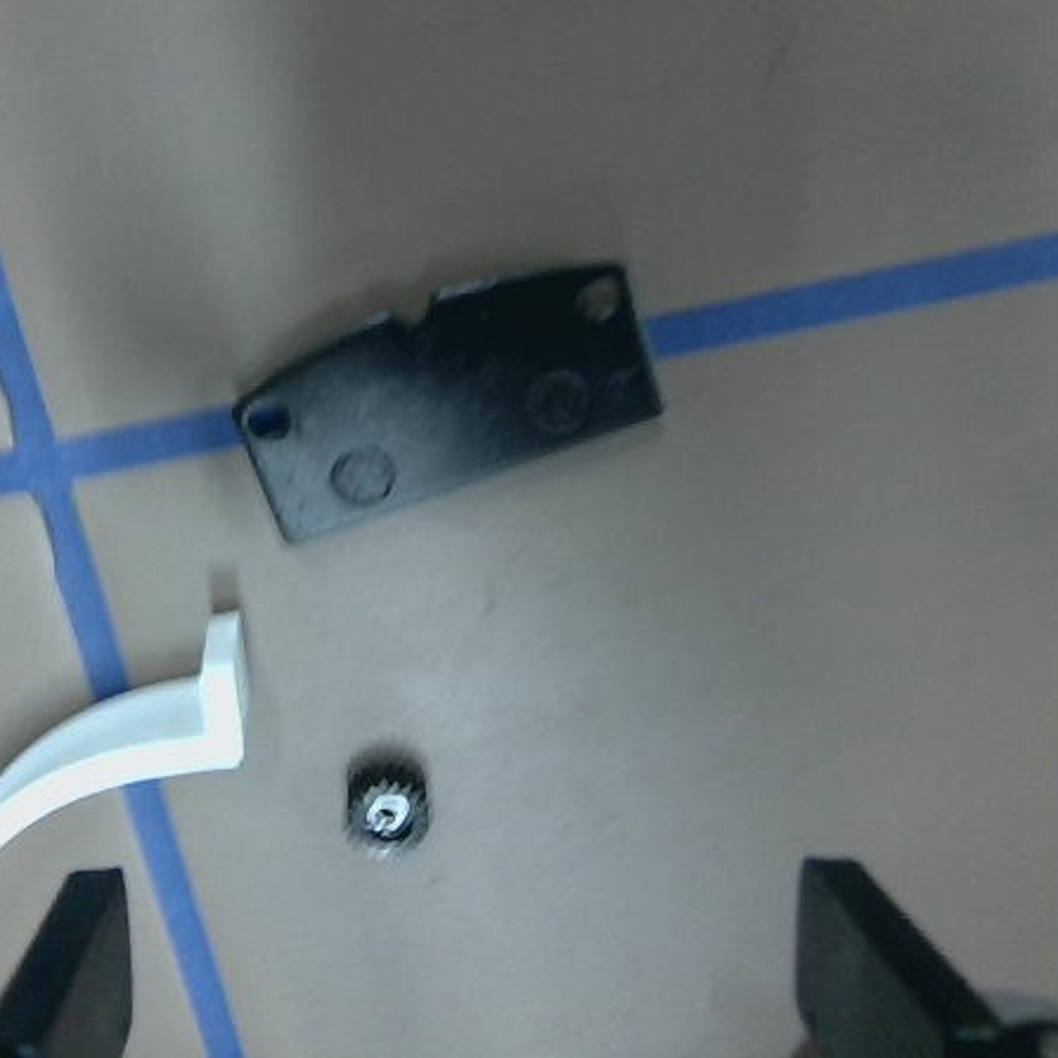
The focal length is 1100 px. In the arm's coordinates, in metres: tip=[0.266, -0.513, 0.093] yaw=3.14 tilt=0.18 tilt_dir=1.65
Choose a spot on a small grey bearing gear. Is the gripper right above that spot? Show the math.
Small grey bearing gear: at (389, 791)
Going straight down, the gripper lands at: (417, 604)
Gap right in the picture: about -0.007 m
Gap up in the picture: about -0.048 m
Picture right, in the arm's axes = (cos(yaw), sin(yaw)) = (cos(3.14), sin(3.14)) = (-1.000, 0.002)
Picture up, in the arm's axes = (-sin(yaw), cos(yaw)) = (-0.002, -1.000)
Move = gap right * picture right + gap up * picture up = -0.007 * (-1.000, 0.002) + (-0.048) * (-0.002, -1.000) = (0.007, 0.048) m
Goal = tip + move = (0.266, -0.513) + (0.007, 0.048) = (0.273, -0.465) m
Distance to move = sqrt(0.007^2 + 0.048^2) = 0.049 m
Lined up (within 0.02 m)? 0.049 >= 0.02, so no
